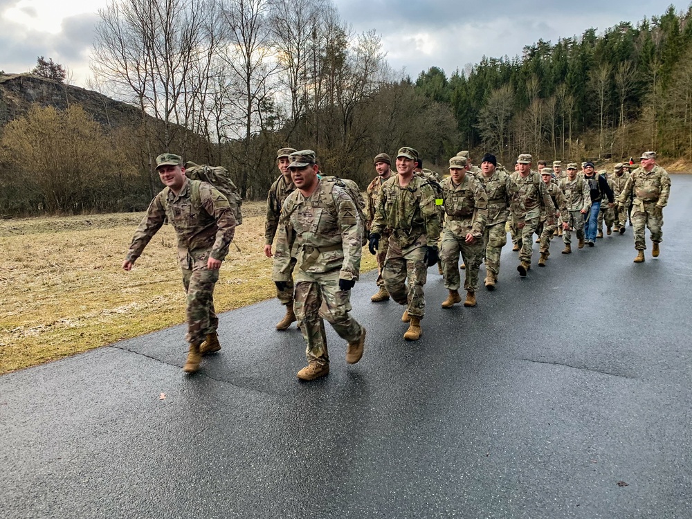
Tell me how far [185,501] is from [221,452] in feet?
1.67

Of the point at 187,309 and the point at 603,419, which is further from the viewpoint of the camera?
the point at 187,309

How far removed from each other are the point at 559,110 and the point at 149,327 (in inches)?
3409

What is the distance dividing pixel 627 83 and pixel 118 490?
296ft

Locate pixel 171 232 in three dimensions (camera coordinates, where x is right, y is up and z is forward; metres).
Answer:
(-6.57, 1.00, 16.84)

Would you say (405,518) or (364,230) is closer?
(405,518)

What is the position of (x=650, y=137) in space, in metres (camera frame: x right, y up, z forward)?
(41.91, 16.79, 61.62)

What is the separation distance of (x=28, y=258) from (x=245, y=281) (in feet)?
20.1

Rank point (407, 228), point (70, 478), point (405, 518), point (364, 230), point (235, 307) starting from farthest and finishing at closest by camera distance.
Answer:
point (235, 307)
point (407, 228)
point (364, 230)
point (70, 478)
point (405, 518)

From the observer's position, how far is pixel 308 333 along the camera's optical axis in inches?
179

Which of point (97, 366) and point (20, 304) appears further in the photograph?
point (20, 304)

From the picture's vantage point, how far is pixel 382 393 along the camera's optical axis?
4117 millimetres

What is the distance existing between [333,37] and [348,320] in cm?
3639

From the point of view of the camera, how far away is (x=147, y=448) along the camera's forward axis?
3.35m

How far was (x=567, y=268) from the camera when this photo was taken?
9617 mm

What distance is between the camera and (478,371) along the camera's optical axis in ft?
14.8

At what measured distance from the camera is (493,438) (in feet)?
11.0

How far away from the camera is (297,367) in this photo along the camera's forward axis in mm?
4750

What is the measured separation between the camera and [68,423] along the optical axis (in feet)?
12.3

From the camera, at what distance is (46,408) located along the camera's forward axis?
4012mm

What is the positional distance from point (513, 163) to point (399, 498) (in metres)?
80.7

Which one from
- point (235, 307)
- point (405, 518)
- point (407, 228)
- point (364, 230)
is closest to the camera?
point (405, 518)

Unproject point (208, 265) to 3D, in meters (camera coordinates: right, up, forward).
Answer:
(-1.45, -0.06, 4.73)
